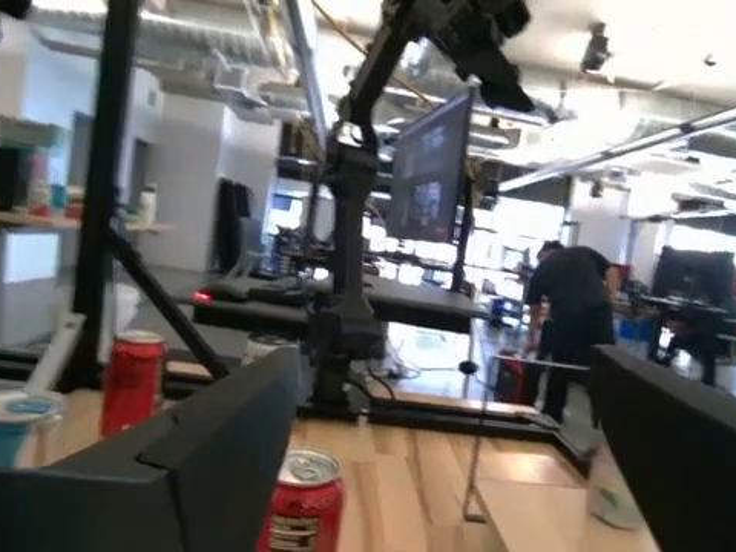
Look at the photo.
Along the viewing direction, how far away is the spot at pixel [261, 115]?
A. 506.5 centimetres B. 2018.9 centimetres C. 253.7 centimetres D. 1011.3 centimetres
A
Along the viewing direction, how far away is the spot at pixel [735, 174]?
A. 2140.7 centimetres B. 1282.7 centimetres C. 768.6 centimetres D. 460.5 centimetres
D
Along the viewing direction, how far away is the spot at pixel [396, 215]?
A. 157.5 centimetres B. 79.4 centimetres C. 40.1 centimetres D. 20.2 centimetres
A
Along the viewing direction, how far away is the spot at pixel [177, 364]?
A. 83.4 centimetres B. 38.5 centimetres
A
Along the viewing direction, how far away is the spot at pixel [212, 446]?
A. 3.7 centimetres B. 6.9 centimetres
B
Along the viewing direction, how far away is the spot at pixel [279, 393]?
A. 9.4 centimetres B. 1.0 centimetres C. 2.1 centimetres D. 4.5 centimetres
A
